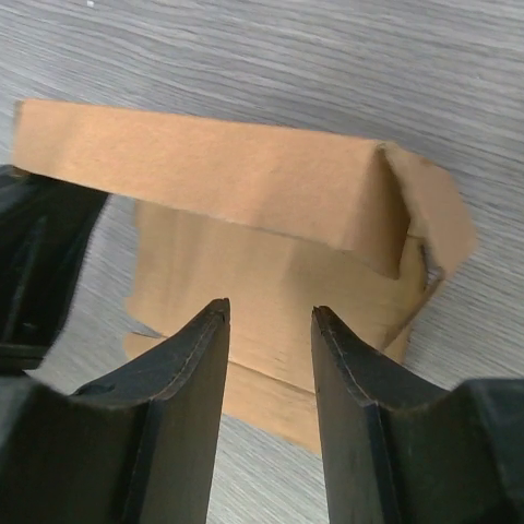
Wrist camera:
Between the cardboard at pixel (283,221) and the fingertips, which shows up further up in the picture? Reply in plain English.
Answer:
The cardboard at pixel (283,221) is further up in the picture.
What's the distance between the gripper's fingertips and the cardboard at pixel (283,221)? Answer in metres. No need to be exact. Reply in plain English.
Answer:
That's about 0.06 m.
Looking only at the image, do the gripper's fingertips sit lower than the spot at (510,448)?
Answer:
No.
